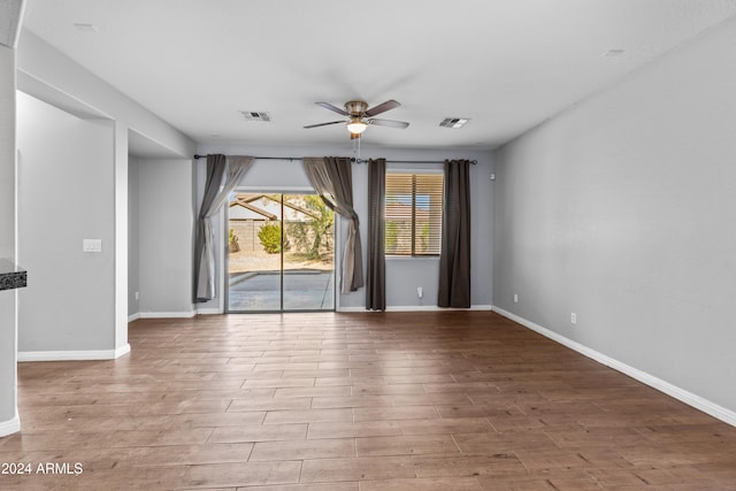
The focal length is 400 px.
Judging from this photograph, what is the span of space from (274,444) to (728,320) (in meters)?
3.15

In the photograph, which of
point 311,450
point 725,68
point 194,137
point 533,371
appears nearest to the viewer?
point 311,450

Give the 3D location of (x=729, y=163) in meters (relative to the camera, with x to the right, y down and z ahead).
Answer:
(2.49, -0.56, 2.75)

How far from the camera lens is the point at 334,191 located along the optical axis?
6.54 meters

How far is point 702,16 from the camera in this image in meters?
2.71

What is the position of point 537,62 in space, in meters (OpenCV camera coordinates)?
(1.47, -1.59, 3.47)

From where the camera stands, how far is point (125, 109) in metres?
4.29

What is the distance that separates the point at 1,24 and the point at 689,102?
15.1 ft

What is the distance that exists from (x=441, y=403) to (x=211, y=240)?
15.4 ft

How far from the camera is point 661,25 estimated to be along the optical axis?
2.84 m

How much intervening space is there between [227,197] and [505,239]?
4.52 m

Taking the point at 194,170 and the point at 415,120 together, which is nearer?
the point at 415,120

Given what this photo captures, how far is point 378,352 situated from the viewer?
4.36 meters

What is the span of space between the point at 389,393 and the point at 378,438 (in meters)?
0.73

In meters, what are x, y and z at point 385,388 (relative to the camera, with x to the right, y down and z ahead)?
(0.15, 1.19, 3.33)

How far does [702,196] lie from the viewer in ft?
9.68

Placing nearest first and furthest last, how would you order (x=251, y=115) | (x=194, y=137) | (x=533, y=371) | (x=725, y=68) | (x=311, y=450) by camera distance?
(x=311, y=450) < (x=725, y=68) < (x=533, y=371) < (x=251, y=115) < (x=194, y=137)

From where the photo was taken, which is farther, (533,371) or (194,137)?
(194,137)

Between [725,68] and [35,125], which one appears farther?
[35,125]

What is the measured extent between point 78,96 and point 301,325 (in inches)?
143

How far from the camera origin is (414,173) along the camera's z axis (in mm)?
6789

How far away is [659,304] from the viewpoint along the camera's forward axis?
11.0 ft

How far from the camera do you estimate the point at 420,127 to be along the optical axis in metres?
5.48
